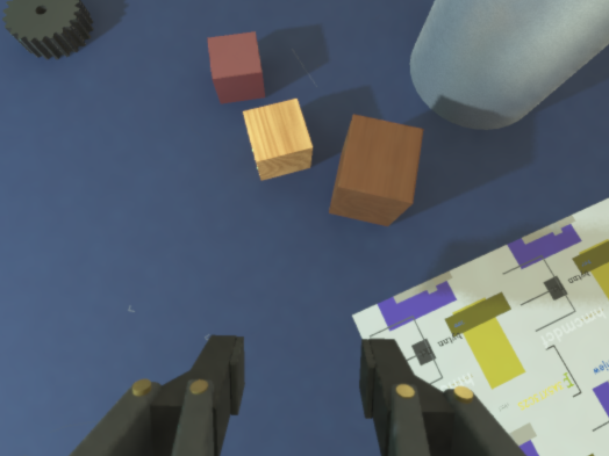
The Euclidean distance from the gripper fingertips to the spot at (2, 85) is 236 mm.
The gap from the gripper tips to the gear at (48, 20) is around 233 mm.
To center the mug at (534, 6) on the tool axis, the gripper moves 86 mm to the right and 120 mm up.
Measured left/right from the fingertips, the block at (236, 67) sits 36 mm to the left.
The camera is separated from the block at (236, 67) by 209 mm.
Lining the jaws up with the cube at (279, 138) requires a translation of 12 mm to the left and 68 mm up.
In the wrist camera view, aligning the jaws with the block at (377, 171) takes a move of 32 mm to the right and 56 mm up.
